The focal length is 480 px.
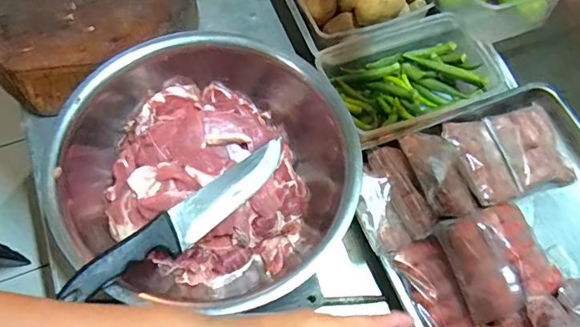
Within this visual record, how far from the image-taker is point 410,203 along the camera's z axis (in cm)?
62.6

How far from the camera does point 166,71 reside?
0.731 m

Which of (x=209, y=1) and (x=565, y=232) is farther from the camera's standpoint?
(x=209, y=1)

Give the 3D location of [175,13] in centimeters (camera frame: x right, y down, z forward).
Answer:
(-16.8, -22.1, 69.9)

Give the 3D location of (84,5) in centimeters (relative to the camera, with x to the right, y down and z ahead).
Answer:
(-29.8, -22.9, 69.0)

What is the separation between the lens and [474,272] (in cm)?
61.5

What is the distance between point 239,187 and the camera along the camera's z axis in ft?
1.947

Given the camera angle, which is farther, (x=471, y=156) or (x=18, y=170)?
(x=18, y=170)

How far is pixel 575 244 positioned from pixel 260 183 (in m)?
0.463

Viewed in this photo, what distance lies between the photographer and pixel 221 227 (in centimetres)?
58.4

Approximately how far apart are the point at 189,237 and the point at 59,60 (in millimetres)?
317

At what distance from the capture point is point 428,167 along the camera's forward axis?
2.125ft

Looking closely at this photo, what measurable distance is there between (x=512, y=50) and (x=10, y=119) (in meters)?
1.763

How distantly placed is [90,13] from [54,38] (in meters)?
0.062

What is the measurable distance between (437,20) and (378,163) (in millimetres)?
277

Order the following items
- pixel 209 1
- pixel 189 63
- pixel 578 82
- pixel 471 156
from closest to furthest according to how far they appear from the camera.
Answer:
pixel 471 156 → pixel 189 63 → pixel 209 1 → pixel 578 82

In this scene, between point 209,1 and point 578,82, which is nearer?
point 209,1

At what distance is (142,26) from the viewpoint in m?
0.684

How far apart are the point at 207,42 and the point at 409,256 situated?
39.8 centimetres

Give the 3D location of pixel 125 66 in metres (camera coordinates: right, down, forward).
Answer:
(-0.219, -0.129, 0.632)

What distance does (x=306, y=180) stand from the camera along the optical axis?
2.324 feet

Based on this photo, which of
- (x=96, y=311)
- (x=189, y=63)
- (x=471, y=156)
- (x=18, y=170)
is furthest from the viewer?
(x=18, y=170)

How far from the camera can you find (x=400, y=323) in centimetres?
36.6
